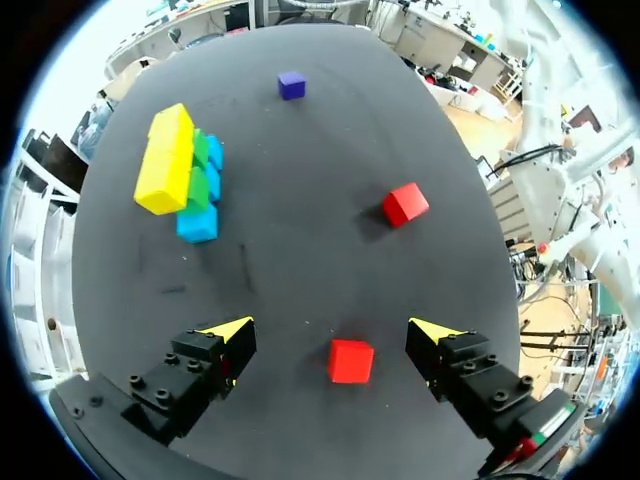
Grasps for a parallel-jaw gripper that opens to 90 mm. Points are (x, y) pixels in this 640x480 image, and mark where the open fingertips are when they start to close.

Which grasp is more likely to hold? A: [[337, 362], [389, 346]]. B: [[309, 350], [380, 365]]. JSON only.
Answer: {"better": "B", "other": "finger_hits_object"}

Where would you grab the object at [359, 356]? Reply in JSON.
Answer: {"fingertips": [[317, 355], [375, 358]]}

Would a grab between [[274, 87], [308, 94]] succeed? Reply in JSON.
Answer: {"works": true}

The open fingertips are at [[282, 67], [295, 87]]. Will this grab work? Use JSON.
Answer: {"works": false, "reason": "finger_hits_object"}

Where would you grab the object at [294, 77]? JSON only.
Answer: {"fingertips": [[272, 94], [308, 86]]}

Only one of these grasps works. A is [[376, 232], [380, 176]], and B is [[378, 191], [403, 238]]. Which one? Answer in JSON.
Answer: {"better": "B", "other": "slips"}

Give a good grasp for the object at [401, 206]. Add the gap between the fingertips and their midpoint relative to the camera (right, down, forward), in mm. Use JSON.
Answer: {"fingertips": [[378, 187], [405, 240]], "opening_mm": 60, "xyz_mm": [62, -31, 201]}

